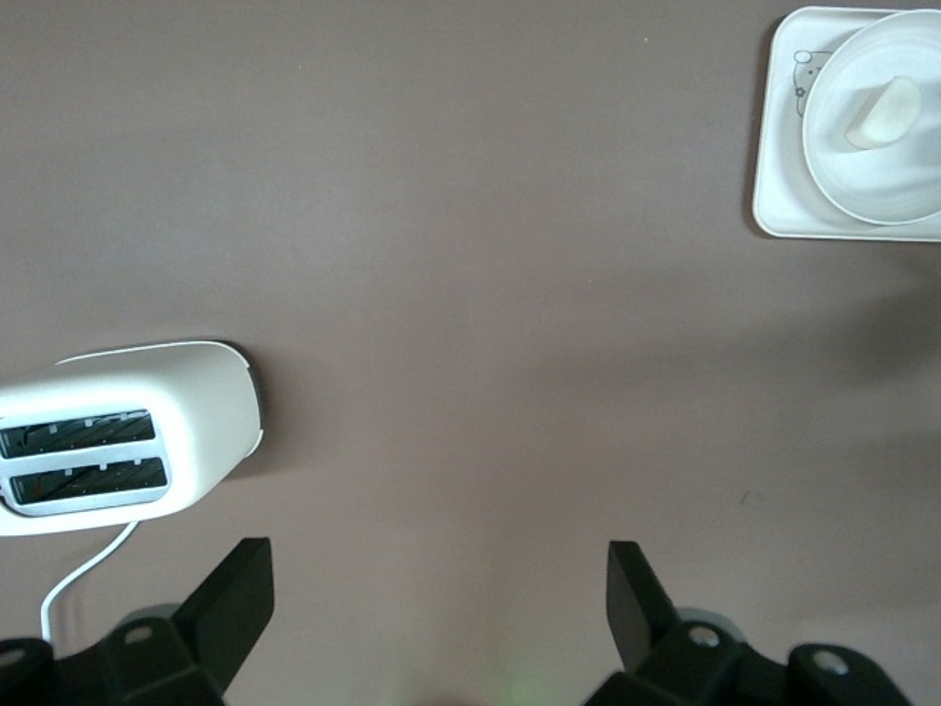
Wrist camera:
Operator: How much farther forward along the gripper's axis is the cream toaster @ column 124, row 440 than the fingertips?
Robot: Still 0.323 m.
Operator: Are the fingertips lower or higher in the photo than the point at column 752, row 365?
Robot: The fingertips are lower in the photo.
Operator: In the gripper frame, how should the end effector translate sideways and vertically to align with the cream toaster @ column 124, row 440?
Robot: It's 0.294 m left and 0.037 m down.
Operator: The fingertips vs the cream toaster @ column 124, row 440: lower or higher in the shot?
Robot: In the shot, the fingertips appear lower than the cream toaster @ column 124, row 440.
